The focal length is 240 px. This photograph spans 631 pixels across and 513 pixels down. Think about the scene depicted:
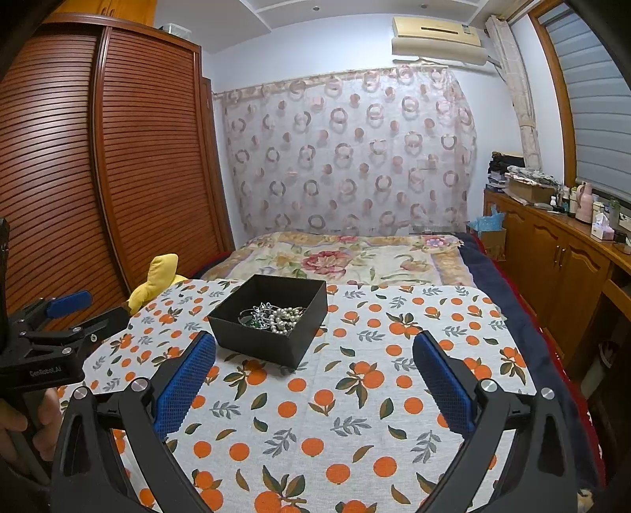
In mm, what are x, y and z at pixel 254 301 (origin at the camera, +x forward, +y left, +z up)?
(405, 102, -59)

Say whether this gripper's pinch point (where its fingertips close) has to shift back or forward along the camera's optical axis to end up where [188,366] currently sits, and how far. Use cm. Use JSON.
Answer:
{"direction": "back", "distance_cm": 4.7}

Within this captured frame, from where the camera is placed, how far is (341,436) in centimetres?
19.2

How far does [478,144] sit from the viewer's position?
1.603m

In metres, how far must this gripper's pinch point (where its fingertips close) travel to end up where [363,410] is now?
0.151

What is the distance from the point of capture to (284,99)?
1.823m

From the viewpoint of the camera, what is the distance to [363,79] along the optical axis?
1.612m

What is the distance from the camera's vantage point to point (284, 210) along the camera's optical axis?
7.496 ft

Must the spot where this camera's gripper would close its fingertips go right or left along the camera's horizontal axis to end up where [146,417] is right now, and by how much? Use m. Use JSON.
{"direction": "left", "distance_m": 0.050}

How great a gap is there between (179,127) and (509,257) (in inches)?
91.27

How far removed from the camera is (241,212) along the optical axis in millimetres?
2383

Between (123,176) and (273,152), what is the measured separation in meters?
1.575

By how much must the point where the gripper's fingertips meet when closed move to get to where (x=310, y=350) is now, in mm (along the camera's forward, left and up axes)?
(181, 6, -75)

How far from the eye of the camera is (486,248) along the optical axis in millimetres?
1489

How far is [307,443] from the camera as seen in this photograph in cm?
18.8

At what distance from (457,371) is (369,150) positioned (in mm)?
2139

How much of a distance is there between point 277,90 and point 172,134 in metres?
1.334

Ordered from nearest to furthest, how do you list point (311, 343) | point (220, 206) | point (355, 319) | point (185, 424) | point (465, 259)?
point (185, 424) < point (311, 343) < point (355, 319) < point (465, 259) < point (220, 206)

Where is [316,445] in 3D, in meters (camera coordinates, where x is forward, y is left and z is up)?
(0.185, -0.002, -0.170)

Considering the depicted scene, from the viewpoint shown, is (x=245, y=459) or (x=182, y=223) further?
(x=182, y=223)

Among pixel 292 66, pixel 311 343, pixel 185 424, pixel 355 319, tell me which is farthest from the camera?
pixel 292 66

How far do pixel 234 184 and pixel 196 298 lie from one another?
6.834ft

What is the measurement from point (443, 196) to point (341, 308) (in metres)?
1.964

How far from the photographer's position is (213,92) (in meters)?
1.889

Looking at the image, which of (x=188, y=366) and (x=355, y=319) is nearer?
(x=188, y=366)

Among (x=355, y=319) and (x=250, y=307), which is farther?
(x=250, y=307)

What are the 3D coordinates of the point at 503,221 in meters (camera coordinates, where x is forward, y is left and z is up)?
(1.457, -1.484, 0.349)
